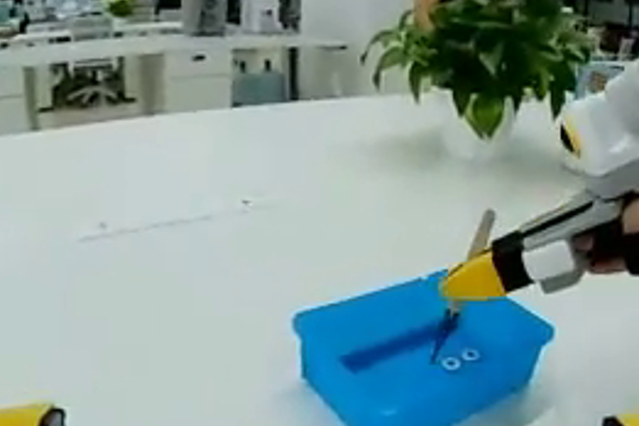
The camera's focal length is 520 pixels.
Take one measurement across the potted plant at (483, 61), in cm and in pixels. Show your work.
True span ≈ 21.9 cm
Edge pixels: (452, 4), (513, 116)
Apparent span = √((513 - 452)² + (116 - 4)²) = 128 px
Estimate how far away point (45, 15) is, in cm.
464.7
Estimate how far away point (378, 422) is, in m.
0.28
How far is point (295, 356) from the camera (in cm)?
40.3
